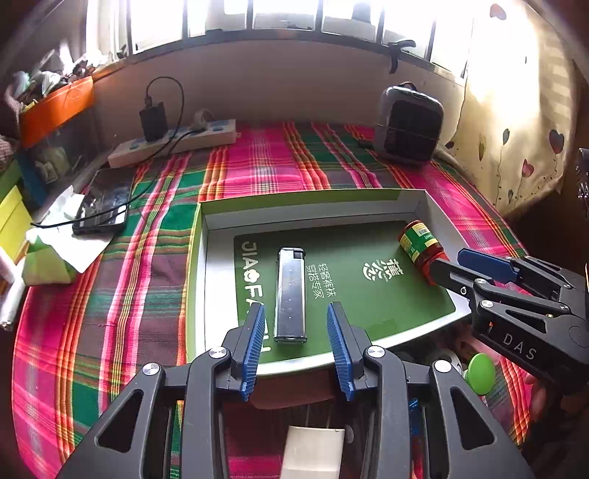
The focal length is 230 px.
Could you check if the spot at pixel (339, 248) is closer to the camera than 0.1 m? Return a boolean.
False
Who is nearer to the camera, the lighter at (291, 295) or the spot at pixel (103, 226)? Reply in plain English.
Of the lighter at (291, 295) and the spot at pixel (103, 226), the shallower in depth is the lighter at (291, 295).
Check which of the spot at pixel (167, 134) and the spot at pixel (380, 301) is farther from the camera. Reply in plain English.
In terms of distance to the camera, between the spot at pixel (167, 134) and the spot at pixel (380, 301) the larger belongs to the spot at pixel (167, 134).
Between the spot at pixel (259, 381) and the spot at pixel (205, 192), which is further from where the shot was taken? Reply in plain English.
Between the spot at pixel (259, 381) and the spot at pixel (205, 192), the one that lies farther from the camera is the spot at pixel (205, 192).
Does the spot at pixel (244, 430) sit beyond the 0.3 m mark from the camera? Return a boolean.
False
Measure how far the spot at pixel (167, 134) and the spot at pixel (205, 192) are from each other. Roughly is fine. Reply in plain English.
distance from the spot at pixel (167, 134) to the spot at pixel (205, 192) is roughly 0.22 m
